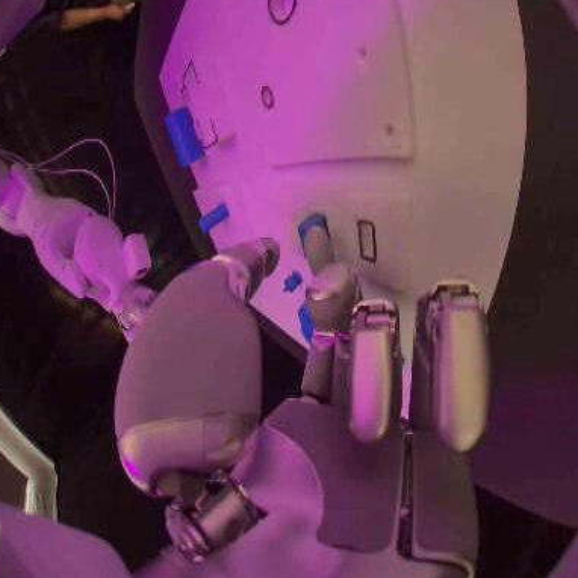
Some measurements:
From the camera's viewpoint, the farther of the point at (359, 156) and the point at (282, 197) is the point at (282, 197).
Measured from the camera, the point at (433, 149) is 69 millimeters away.
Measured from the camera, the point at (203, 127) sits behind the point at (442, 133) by 103 millimeters.
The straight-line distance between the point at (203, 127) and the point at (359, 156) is 156 millimeters.
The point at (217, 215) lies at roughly 229 millimeters from the camera.
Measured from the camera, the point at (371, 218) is 111 millimeters away.
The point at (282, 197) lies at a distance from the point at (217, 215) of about 103 millimeters.
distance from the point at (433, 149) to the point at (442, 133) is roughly 7 millimeters
